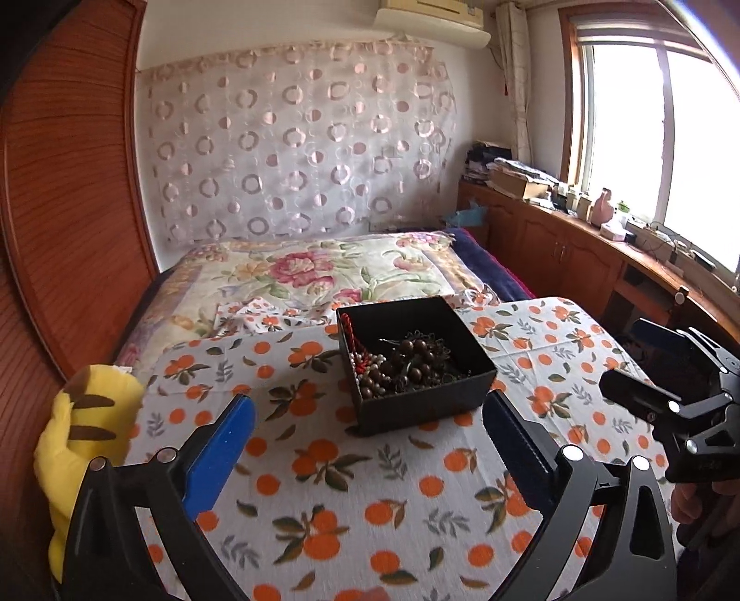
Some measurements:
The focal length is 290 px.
Q: Tell me if the surface at 265,101 is farther away than the surface at 502,526.
A: Yes
Q: Tell me if the surface at 365,369 is farther away than the surface at 291,118.
A: No
Q: What's the length of the vector from the surface at 365,369 to the surface at 291,118? Answer in a sentence.
A: The 3D distance between the surface at 365,369 and the surface at 291,118 comes to 1.936 metres.
Q: Compute the norm of the vector from the surface at 582,426 to the surface at 502,526. Reply in plain English.
A: Straight-line distance, the surface at 582,426 to the surface at 502,526: 0.153 metres.
Q: How far away from the viewer does the surface at 490,454 sit? Answer in a sentence.
A: Along the camera's viewing axis, the surface at 490,454 is 0.222 metres out.
Q: What's the distance from my viewpoint to the surface at 582,426? Answer in a sentence.
A: The camera sees the surface at 582,426 at a depth of 0.231 metres.
Q: Find the distance between the surface at 286,478 and the camera. Answer in a sentence.
A: Looking through the camera, the surface at 286,478 is about 0.204 metres away.
